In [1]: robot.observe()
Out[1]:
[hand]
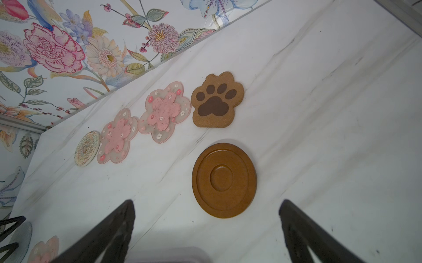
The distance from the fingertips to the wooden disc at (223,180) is 6.1 inches.
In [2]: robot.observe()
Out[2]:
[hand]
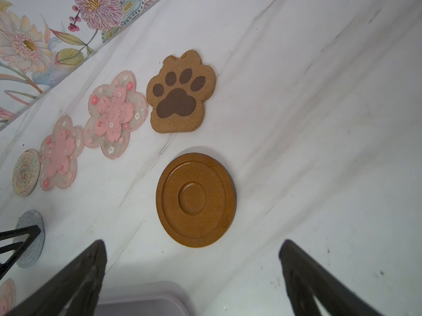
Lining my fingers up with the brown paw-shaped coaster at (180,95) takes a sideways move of 0.5 inches left.
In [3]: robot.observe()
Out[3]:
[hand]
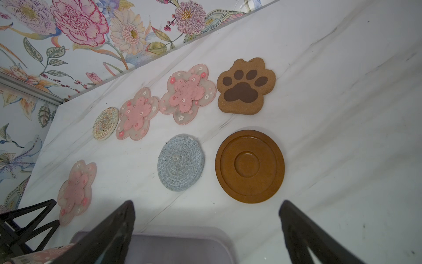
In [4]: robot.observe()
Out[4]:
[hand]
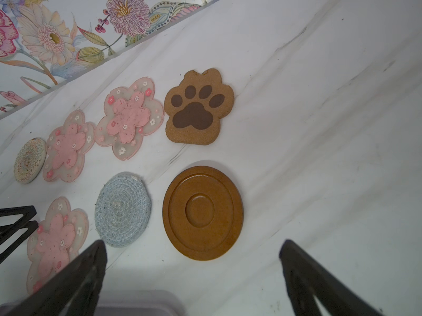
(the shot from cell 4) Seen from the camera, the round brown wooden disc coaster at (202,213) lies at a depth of 9.1 inches.
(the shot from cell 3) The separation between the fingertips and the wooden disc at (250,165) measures 6.4 inches.
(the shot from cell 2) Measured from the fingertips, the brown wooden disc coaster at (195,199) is 5.3 inches away.
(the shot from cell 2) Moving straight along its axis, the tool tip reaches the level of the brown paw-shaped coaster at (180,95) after 8.3 inches.
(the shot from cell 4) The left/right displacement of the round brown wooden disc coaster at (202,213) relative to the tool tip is 0.7 inches right.
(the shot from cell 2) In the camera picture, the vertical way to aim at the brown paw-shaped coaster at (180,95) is up.
